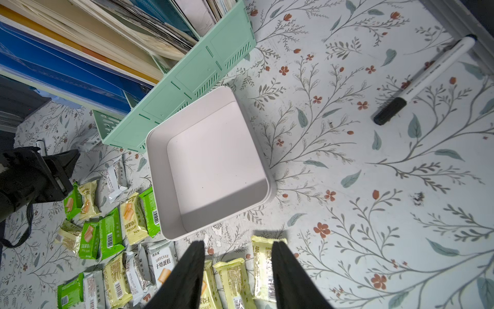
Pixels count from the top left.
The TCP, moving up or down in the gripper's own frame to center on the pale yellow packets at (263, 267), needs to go 162 millimeters down.
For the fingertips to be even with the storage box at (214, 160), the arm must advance 220 millimeters.
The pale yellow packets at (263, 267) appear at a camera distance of 248 millimeters.
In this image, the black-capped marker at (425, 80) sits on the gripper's right.
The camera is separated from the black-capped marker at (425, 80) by 225 millimeters.
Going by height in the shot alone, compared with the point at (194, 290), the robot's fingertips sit higher.
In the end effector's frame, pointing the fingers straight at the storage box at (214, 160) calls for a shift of 50 millimeters left and 71 millimeters down.
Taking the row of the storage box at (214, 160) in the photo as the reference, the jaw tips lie below it.
